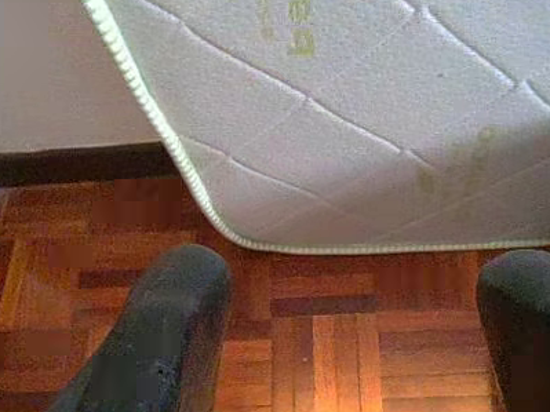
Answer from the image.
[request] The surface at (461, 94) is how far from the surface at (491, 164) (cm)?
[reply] About 10.9 centimetres, straight-line.
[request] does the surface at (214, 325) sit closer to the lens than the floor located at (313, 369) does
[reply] Yes
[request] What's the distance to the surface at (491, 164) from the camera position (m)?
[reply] Maybe 0.503 metres.
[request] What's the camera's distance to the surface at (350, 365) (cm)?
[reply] Approximately 62.6 centimetres.
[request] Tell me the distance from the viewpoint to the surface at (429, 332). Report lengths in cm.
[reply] That's 63.0 centimetres.
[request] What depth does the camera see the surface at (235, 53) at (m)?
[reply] Depth: 0.395 metres.
